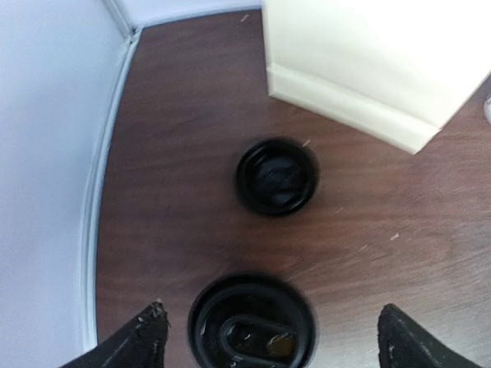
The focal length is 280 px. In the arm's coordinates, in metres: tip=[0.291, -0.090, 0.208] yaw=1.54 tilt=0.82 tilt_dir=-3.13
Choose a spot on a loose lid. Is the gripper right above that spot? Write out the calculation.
Loose lid: at (277, 177)
Where the gripper would land: (278, 308)
Offset right in the image: about -0.003 m
Offset up in the image: about 0.137 m
Image right, in the arm's axes = (cos(yaw), sin(yaw)) = (cos(1.54), sin(1.54)) = (0.031, 1.000)
Image up, in the arm's axes = (-sin(yaw), cos(yaw)) = (-1.000, 0.031)
Move = offset right * image right + offset up * image up = -0.003 * (0.031, 1.000) + 0.137 * (-1.000, 0.031) = (-0.137, 0.001) m
New position = tip + move = (0.291, -0.090) + (-0.137, 0.001) = (0.154, -0.089) m
Length of the move = sqrt((-0.137)^2 + 0.001^2) = 0.137 m
Lined up (within 0.02 m)? 0.137 >= 0.02, so no
